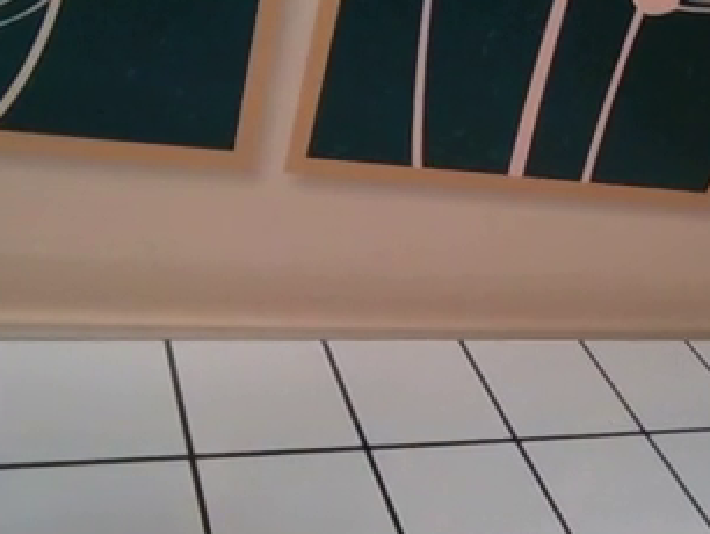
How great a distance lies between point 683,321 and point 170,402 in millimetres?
435

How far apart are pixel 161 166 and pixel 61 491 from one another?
0.626 ft

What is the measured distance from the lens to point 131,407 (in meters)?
0.511

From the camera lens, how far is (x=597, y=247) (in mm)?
668

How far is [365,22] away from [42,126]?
0.183 m

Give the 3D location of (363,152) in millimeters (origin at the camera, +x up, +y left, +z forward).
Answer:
(69, -6, 570)

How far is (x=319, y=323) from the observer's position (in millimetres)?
627

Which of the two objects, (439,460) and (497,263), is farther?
(497,263)

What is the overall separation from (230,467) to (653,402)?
0.306 meters

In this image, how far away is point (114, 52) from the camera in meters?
0.496

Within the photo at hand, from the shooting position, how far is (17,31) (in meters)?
0.478

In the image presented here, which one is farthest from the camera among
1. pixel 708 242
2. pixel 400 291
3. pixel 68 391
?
pixel 708 242

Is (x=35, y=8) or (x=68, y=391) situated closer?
(x=35, y=8)

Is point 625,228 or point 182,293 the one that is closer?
point 182,293

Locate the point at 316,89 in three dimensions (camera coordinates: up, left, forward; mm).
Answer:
(100, 21, 537)

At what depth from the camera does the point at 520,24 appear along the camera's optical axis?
0.549 m

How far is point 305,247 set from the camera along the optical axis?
0.596 metres

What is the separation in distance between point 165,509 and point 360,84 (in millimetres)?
261

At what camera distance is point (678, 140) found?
0.632 meters

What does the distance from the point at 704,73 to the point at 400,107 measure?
21.2 cm

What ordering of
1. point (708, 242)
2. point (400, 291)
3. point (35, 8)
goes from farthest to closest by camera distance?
point (708, 242) > point (400, 291) > point (35, 8)

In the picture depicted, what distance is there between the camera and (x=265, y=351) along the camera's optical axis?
0.577 m

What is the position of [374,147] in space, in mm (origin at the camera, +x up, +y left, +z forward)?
(72, -13, 569)
